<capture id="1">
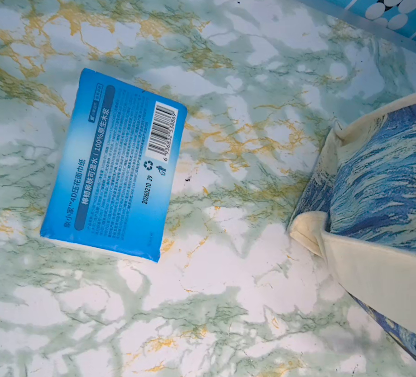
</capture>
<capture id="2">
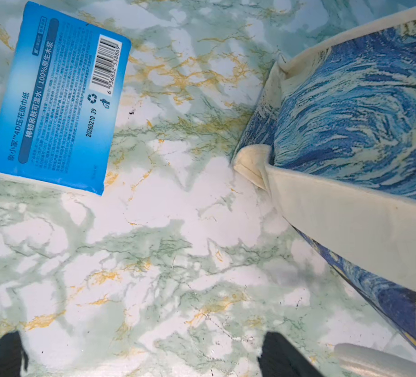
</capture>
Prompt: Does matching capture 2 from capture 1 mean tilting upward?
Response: No.

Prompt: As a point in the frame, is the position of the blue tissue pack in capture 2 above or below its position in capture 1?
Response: Above.

